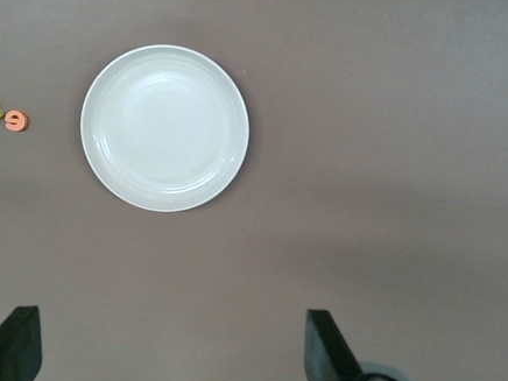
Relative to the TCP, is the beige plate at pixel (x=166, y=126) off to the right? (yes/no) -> no
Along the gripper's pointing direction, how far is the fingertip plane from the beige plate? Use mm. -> 395
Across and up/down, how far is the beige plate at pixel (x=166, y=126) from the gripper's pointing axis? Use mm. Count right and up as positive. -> [-35, 50]
